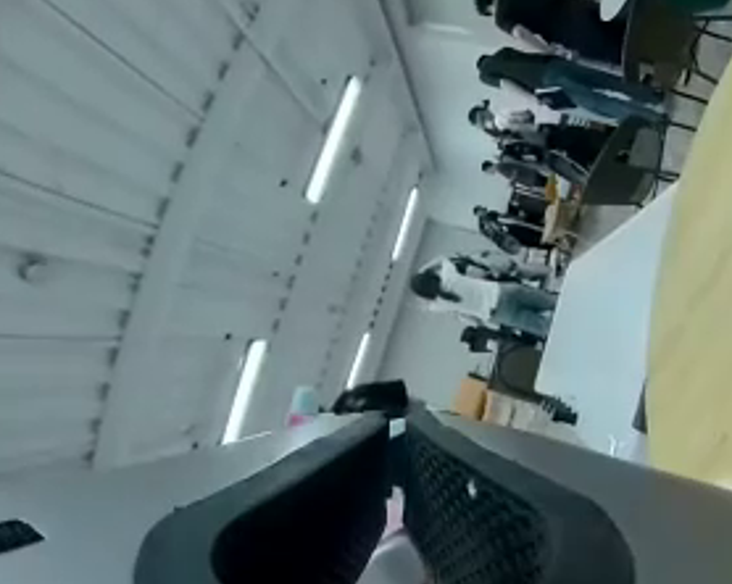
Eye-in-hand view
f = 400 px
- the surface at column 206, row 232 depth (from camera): 7.9 feet.
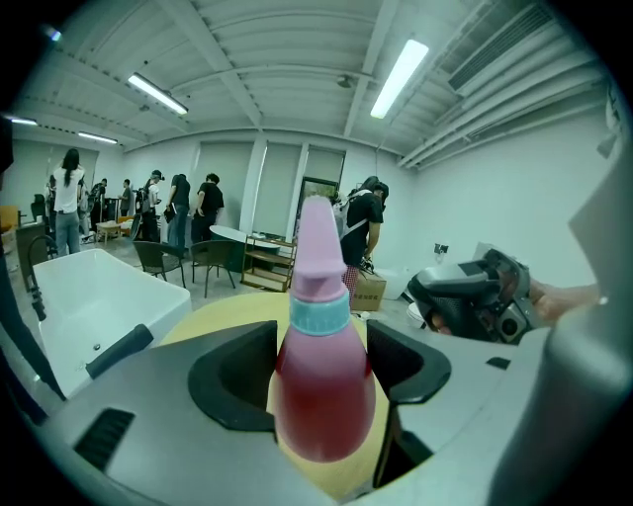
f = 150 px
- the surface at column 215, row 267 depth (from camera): 6.8 feet.
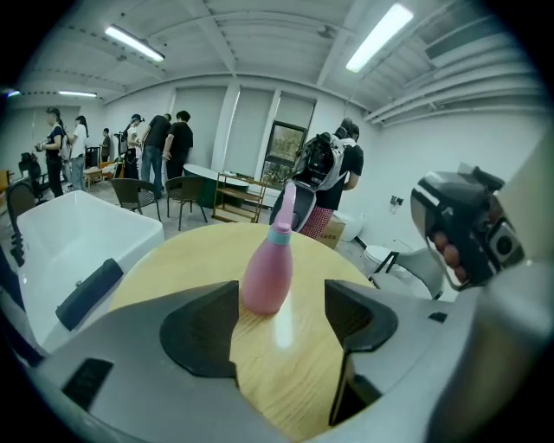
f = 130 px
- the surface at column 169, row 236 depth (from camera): 3.9 feet.
